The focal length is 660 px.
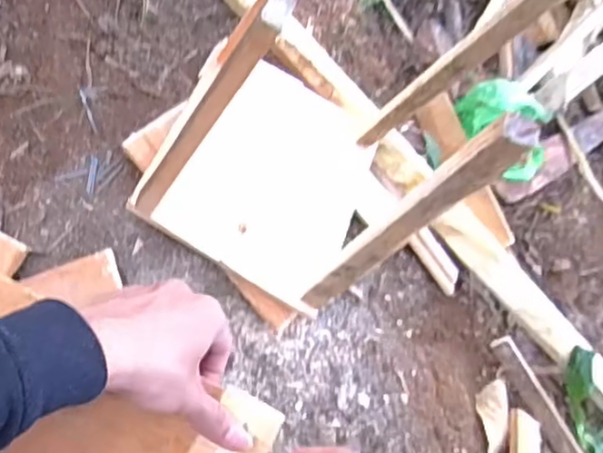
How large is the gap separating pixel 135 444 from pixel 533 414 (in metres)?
0.569

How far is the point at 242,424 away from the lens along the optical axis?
43.9 cm

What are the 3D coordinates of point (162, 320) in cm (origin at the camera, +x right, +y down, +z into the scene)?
(-8.2, 5.5, 37.6)

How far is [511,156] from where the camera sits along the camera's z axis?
43.4 cm

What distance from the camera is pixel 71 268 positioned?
2.024ft

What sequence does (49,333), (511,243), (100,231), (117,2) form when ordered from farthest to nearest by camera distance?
1. (511,243)
2. (117,2)
3. (100,231)
4. (49,333)

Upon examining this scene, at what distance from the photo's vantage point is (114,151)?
685 millimetres

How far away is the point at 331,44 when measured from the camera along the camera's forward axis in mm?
849

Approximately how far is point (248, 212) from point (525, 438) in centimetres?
41.3

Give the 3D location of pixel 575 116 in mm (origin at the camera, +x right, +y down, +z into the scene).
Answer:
(405, -174, 1153)

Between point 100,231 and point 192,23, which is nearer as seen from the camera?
point 100,231

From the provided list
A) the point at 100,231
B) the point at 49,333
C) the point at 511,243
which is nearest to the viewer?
the point at 49,333

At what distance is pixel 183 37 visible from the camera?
0.746 m

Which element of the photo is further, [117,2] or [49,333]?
[117,2]

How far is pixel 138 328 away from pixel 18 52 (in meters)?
0.470

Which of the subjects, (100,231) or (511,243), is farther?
(511,243)

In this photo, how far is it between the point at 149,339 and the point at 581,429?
0.664 m

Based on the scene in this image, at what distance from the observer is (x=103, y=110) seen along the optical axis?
27.31 inches

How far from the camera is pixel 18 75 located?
2.225ft

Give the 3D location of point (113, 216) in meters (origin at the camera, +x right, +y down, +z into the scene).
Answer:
(-0.196, -0.010, 0.663)

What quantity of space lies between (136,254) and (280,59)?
0.961 feet

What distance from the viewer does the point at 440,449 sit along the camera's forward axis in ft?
2.454

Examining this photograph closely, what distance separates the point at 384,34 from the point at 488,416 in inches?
20.19
